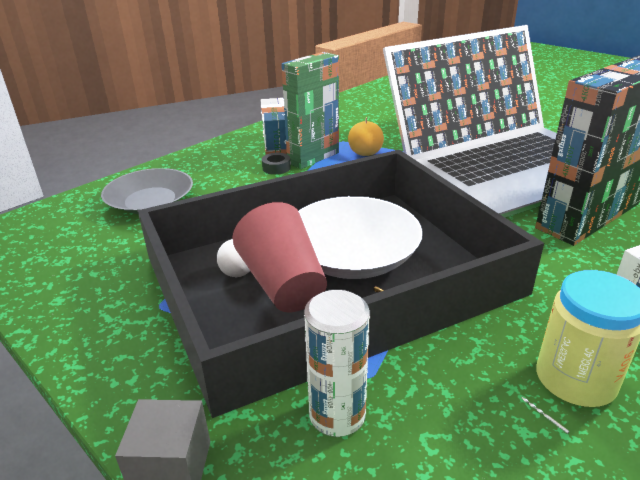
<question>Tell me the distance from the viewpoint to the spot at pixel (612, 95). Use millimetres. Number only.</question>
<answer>630</answer>
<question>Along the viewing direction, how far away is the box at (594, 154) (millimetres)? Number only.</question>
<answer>673</answer>
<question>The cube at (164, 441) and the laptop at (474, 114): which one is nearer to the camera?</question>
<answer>cube</answer>
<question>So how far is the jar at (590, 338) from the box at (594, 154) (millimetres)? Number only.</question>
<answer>300</answer>
